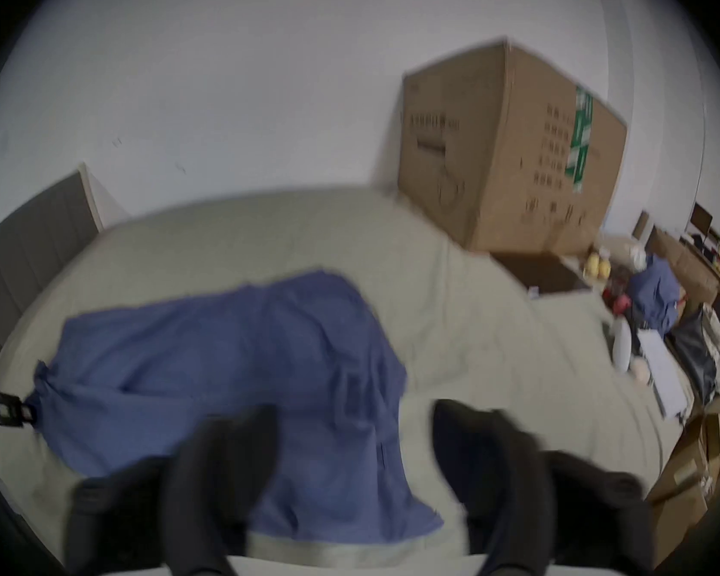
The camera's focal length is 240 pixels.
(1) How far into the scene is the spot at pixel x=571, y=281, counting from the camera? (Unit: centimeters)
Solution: 45.6 centimeters
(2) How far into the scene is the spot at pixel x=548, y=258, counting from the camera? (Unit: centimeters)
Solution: 53.5 centimeters
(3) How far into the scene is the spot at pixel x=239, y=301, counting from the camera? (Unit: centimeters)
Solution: 32.1 centimeters
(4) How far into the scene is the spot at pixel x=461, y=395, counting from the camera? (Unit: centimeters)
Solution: 24.8 centimeters
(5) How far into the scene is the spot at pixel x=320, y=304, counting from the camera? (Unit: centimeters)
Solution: 32.6 centimeters
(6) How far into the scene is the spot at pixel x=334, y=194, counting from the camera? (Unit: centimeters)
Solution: 77.9 centimeters
